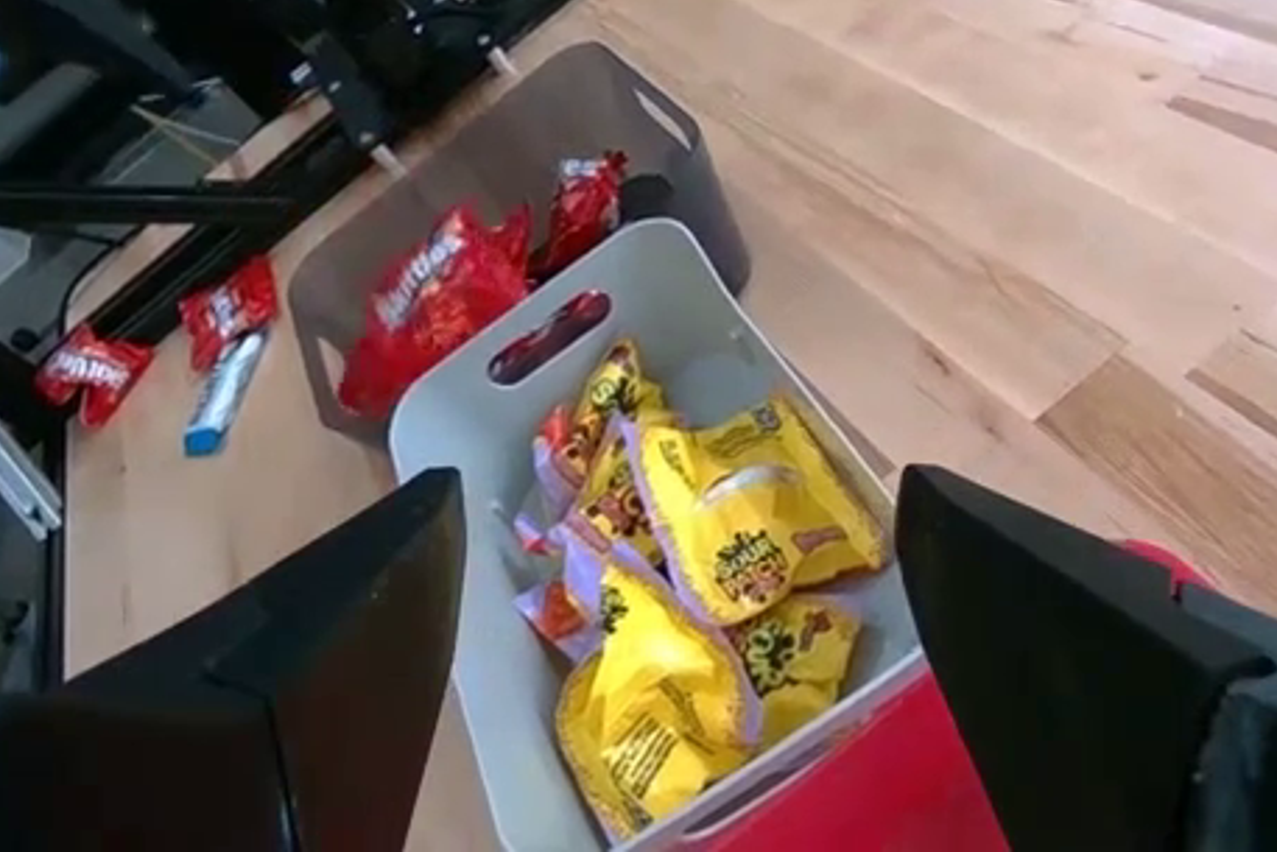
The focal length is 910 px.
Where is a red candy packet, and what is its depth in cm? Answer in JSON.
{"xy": [96, 367], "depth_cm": 62.3}
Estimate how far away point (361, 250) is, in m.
0.461
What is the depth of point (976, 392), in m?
0.331
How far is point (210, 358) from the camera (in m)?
0.596
